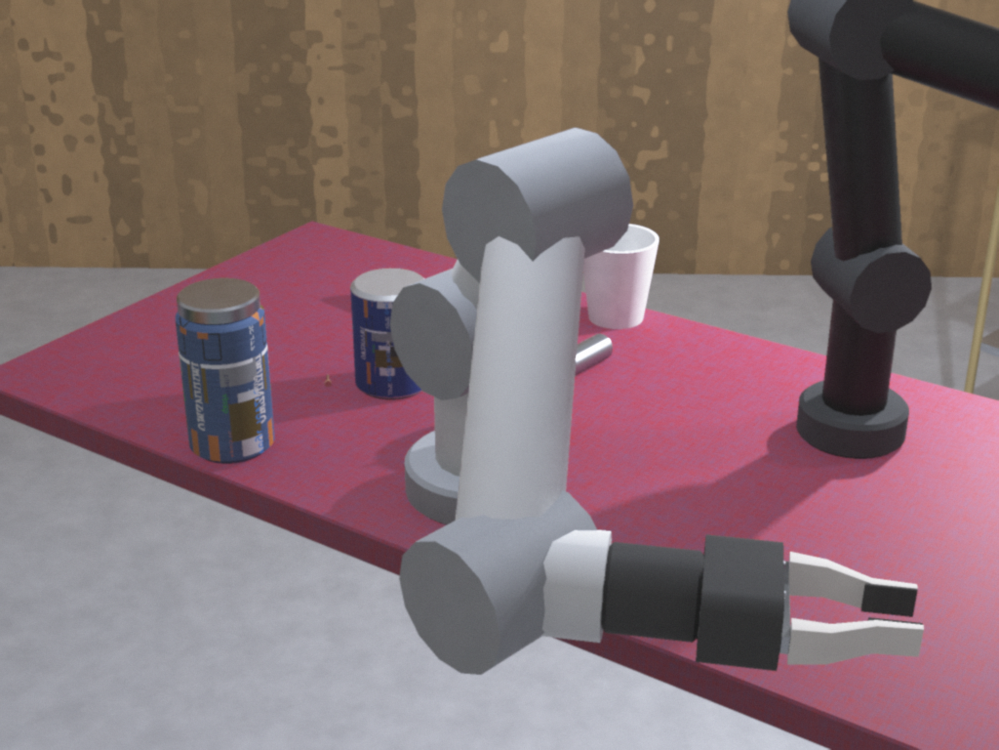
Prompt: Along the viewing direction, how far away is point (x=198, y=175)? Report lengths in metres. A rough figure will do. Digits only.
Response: 3.8

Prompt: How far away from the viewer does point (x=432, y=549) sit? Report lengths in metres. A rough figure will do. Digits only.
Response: 1.0

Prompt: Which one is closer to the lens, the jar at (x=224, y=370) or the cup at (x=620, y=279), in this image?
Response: jar

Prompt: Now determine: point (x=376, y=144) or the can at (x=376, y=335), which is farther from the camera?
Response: point (x=376, y=144)

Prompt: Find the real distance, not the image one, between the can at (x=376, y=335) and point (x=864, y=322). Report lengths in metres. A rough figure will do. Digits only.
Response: 0.4

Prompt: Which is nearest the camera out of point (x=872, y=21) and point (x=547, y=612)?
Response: point (x=547, y=612)

